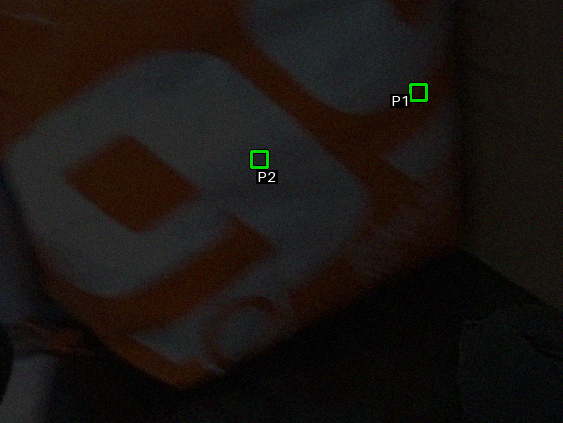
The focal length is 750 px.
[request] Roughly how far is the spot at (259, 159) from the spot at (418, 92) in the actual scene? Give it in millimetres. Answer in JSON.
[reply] {"estimate_mm": 113}
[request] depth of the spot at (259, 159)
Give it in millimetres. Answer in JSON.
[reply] {"estimate_mm": 446}
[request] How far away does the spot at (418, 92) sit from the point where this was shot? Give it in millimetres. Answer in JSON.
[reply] {"estimate_mm": 487}
